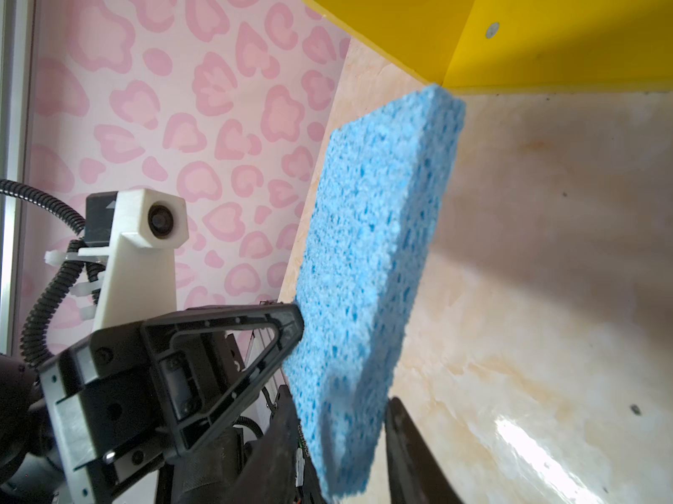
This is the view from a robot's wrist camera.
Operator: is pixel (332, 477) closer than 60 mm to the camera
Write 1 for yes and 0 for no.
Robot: 0
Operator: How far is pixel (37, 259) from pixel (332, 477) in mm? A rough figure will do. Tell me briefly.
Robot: The 3D distance between pixel (37, 259) and pixel (332, 477) comes to 582 mm.
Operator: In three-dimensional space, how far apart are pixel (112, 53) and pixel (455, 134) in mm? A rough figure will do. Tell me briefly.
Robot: The estimated distance from pixel (455, 134) to pixel (112, 53) is 531 mm.
